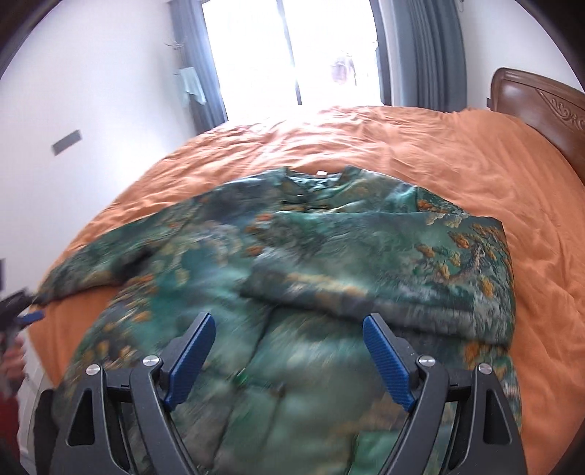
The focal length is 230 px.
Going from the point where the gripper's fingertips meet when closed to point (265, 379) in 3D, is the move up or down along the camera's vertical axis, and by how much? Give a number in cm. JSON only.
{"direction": "down", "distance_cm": 6.6}

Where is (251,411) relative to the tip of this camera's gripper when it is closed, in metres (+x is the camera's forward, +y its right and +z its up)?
(0.010, -0.028, -0.085)

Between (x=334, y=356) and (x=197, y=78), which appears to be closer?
(x=334, y=356)

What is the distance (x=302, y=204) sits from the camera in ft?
1.184

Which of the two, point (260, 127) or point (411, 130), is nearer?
point (411, 130)

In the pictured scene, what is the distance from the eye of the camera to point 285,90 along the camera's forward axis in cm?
207.2

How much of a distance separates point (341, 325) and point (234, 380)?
10.9 cm

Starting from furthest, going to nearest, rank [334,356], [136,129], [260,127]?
[136,129] → [260,127] → [334,356]

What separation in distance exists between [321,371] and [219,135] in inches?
44.09

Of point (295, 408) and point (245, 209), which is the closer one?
point (295, 408)

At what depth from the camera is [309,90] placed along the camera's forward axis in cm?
212.1

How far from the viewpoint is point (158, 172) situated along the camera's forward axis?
0.737 m

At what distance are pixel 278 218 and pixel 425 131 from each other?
0.813 metres

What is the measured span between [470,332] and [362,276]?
0.135 metres

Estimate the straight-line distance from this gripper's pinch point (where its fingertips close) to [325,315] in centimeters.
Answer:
9.3

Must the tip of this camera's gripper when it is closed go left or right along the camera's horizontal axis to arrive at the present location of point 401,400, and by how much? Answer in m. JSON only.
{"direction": "right", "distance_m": 0.039}

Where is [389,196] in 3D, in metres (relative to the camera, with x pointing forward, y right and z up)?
(0.339, 0.171, 0.093)

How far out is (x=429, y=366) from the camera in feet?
0.206

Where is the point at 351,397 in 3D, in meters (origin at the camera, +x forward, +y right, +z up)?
(0.144, 0.050, -0.113)

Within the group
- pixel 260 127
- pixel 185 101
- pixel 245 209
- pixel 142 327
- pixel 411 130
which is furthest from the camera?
pixel 185 101

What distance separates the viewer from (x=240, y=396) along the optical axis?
0.150 m

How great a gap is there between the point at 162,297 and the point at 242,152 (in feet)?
1.930

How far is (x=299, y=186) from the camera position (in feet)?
1.232

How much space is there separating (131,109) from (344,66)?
2.239m

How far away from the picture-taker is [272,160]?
560mm

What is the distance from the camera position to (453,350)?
6.03 inches

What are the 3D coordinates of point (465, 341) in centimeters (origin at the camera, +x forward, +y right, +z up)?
(15.6, 17.5, -8.7)
